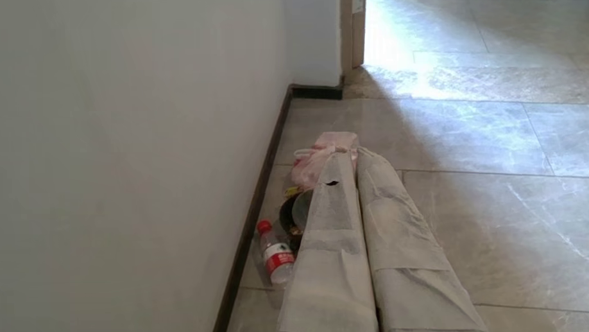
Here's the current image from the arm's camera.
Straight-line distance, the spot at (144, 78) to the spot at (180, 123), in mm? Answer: 112 millimeters
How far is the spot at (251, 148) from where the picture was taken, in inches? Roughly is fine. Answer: 39 inches
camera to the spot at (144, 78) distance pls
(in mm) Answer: 502 millimeters
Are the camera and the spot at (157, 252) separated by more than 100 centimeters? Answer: No
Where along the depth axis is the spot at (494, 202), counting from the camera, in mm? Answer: 1013 millimeters
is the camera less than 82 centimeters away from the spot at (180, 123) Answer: Yes
